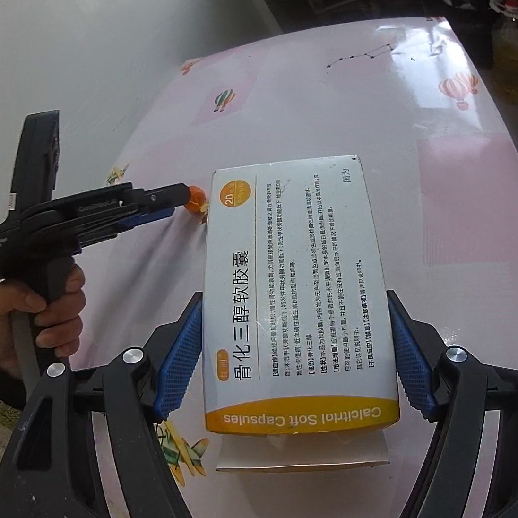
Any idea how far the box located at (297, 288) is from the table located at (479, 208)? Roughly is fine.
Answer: 0.12 meters.
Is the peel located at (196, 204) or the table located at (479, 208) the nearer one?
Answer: The table.
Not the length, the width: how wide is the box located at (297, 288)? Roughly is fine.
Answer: 0.07 meters.
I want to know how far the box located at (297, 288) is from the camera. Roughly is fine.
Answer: 0.10 meters.
